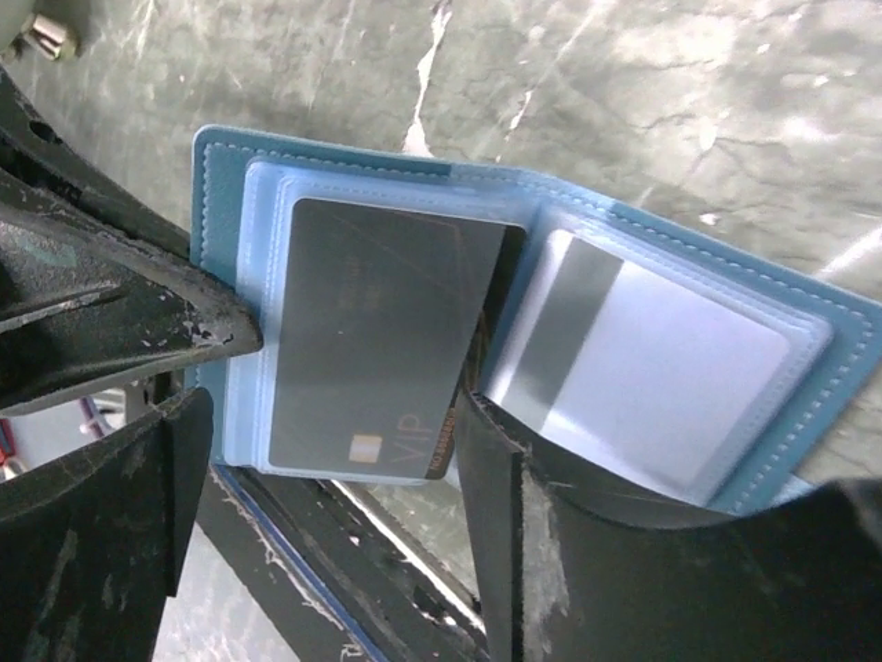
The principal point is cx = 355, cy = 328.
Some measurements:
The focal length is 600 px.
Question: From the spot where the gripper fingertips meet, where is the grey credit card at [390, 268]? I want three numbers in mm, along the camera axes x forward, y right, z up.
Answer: (-9, 14, 33)

